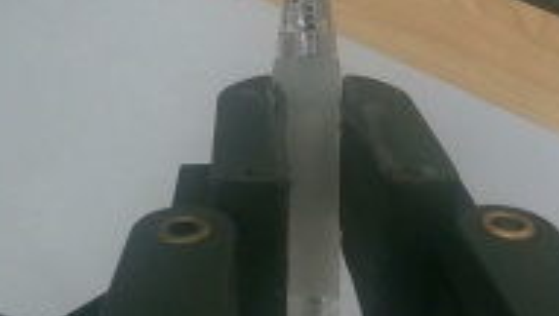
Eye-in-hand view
Question: What's the depth to point x=355, y=100, in metres? Return JSON.
Answer: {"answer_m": 0.098}

Question: From where this photo was taken, how far away is point x=370, y=203, in metres? Return JSON.
Answer: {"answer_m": 0.082}

Question: Depth to point x=51, y=200, please. I need it in metres. Return JSON.
Answer: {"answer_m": 0.261}

Question: Which of point x=496, y=162 or point x=139, y=285 is the shorter distance from the camera? Return JSON.
Answer: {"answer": "point x=139, y=285"}

Question: Looking at this photo, what's the depth of point x=244, y=98, in metres? Return JSON.
Answer: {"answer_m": 0.100}

Question: Estimate, in the real 3D scene, the distance from point x=496, y=162 to point x=370, y=203. I need it in metres. Return JSON.
Answer: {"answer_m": 0.204}

Question: What's the depth to point x=381, y=212, in metres? Return JSON.
Answer: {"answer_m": 0.079}

